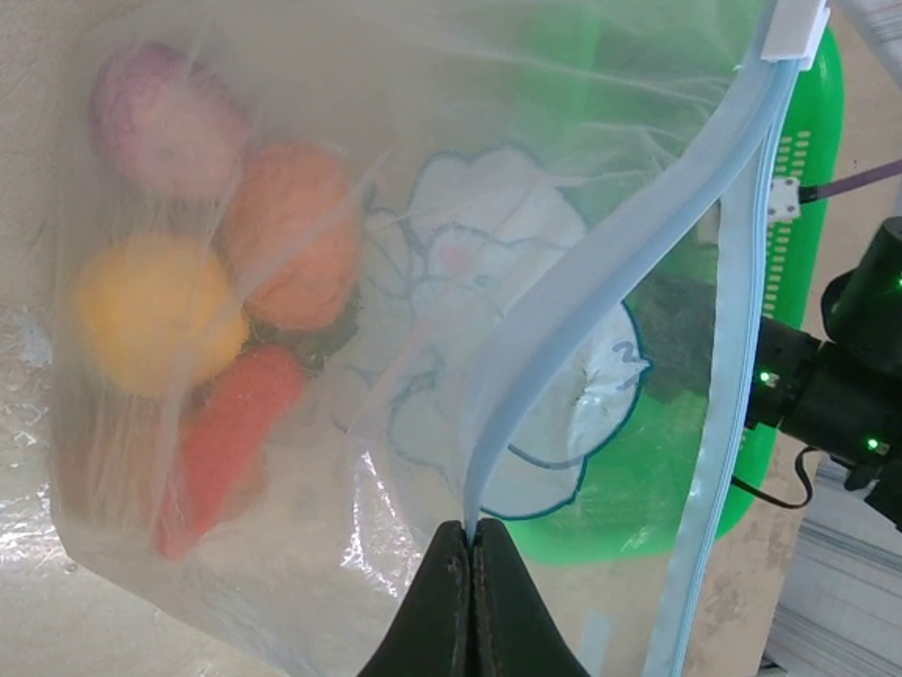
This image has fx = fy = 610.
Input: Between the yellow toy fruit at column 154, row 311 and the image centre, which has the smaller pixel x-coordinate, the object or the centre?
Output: The object
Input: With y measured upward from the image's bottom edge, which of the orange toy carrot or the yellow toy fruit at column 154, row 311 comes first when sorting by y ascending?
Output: The orange toy carrot
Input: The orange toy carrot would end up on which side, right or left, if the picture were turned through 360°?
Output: Left
